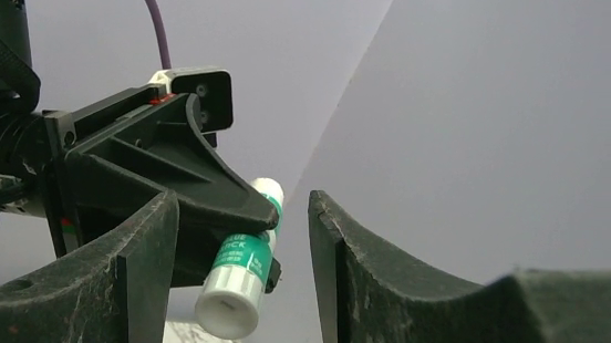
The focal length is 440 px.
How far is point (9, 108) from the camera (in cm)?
22.9
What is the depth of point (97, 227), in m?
0.183
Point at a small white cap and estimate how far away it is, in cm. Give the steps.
Pixel: (230, 297)
Opposite edges: (223, 337), (234, 265)
Size in pixels = sqrt((234 - 223)**2 + (337 - 265)**2) = 73 px
True size ~ 2.2 cm
Distance from the camera = focal length * true size / size in pixels = 440 * 2.2 / 73 = 13.3 cm
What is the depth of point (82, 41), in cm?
62.1
